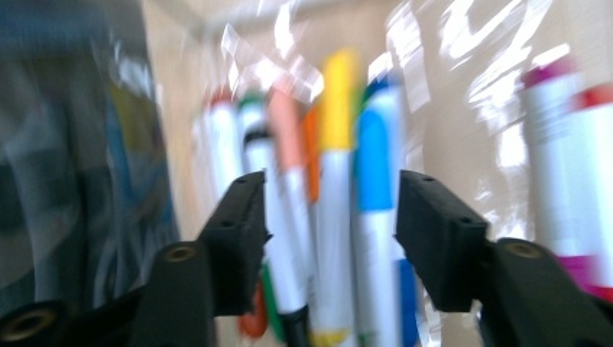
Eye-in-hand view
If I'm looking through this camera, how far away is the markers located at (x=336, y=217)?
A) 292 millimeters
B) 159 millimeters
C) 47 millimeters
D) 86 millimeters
B
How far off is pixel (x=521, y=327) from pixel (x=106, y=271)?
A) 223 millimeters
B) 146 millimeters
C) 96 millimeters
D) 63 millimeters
A
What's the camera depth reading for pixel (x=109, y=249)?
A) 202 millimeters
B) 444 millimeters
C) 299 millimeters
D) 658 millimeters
A
